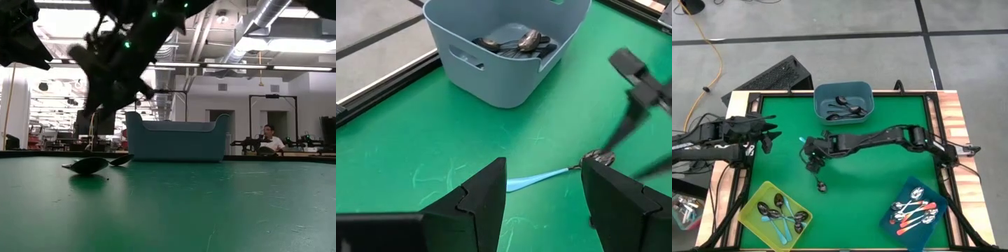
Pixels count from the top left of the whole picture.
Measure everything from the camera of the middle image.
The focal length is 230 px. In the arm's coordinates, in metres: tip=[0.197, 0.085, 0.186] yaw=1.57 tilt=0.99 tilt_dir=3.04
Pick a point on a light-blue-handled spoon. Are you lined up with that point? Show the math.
Light-blue-handled spoon: at (547, 176)
Where the gripper would land, going straight down: (506, 241)
Offset right in the image ≈ 0.052 m
Offset up in the image ≈ 0.085 m
Image right, in the arm's axes = (cos(yaw), sin(yaw)) = (cos(1.57), sin(1.57)) = (0.001, 1.000)
Image up, in the arm's axes = (-sin(yaw), cos(yaw)) = (-1.000, 0.001)
Move = offset right × image right + offset up × image up = 0.052 × (0.001, 1.000) + 0.085 × (-1.000, 0.001) = (-0.085, 0.052) m
Goal = tip + move = (0.197, 0.085) + (-0.085, 0.052) = (0.112, 0.137) m
Distance to move = √((-0.085)² + 0.052²) = 0.100 m
Lined up (within 0.02 m)? 0.100 ≥ 0.02, so no
